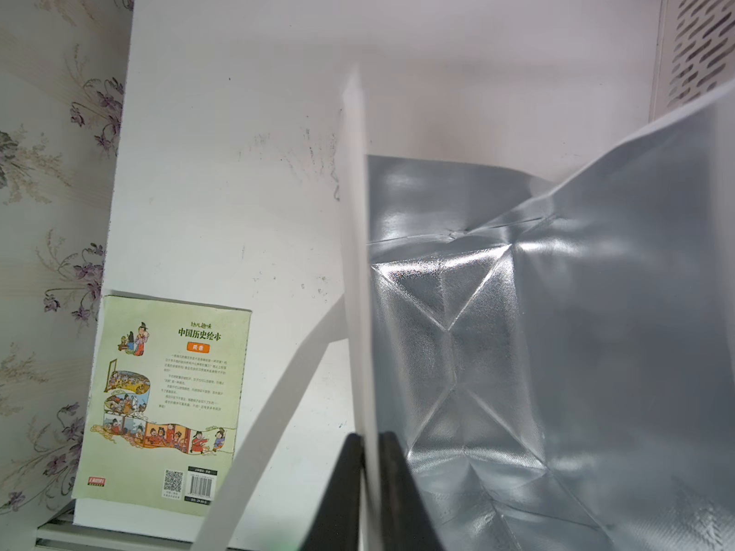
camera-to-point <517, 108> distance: 14.5 in
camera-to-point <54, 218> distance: 15.5 in
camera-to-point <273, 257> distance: 15.2 in
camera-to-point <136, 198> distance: 16.1 in
